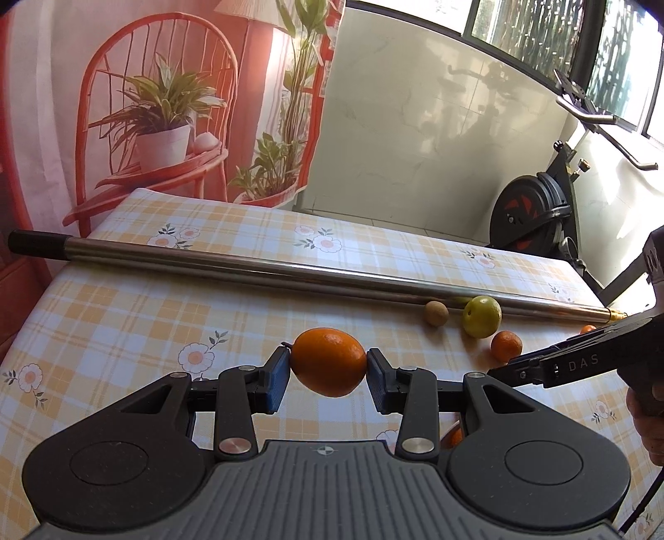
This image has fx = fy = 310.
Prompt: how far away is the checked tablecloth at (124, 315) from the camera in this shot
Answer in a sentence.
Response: That's 0.249 m.

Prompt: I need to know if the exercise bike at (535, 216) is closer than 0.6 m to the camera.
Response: no

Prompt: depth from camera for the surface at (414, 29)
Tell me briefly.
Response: Maybe 0.939 m.

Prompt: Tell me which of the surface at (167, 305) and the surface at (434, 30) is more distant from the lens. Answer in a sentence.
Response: It would be the surface at (434, 30).

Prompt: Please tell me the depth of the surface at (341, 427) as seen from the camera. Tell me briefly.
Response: Depth: 0.219 m.

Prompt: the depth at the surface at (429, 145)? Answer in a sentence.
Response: That's 1.284 m.

